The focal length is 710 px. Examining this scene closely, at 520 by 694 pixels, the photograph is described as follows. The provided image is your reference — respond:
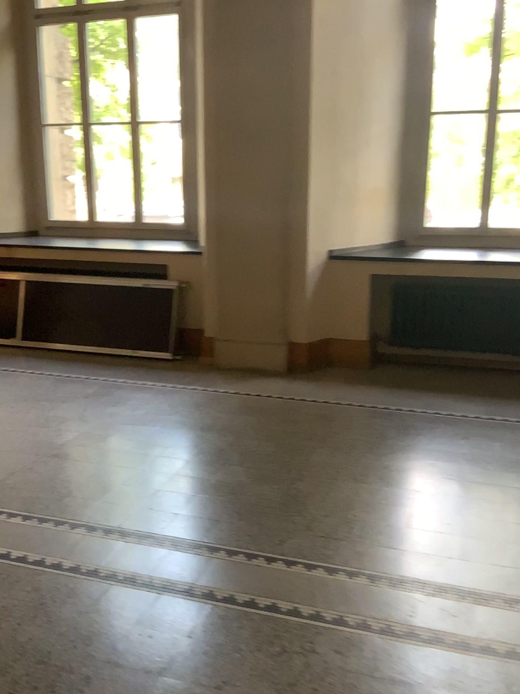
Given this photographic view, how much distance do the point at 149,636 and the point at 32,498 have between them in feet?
4.06

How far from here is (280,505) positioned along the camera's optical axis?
3.32m

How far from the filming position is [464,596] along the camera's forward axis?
2.60 meters

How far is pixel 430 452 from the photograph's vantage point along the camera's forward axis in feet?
13.0

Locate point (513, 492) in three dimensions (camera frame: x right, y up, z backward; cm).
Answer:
(122, -70, -345)

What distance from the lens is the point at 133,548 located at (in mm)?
2903

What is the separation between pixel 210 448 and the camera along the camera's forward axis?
401cm

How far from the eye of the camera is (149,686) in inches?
83.5

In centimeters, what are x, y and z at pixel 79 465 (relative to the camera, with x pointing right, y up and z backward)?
(-95, -62, -374)

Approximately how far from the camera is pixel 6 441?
4.04 meters

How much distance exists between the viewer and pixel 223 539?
3.00 m

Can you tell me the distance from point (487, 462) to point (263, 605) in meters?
1.78

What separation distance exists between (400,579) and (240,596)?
614 millimetres

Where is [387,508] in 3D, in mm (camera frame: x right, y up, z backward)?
(582, -741, -3282)

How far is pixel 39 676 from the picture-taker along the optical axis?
2150mm
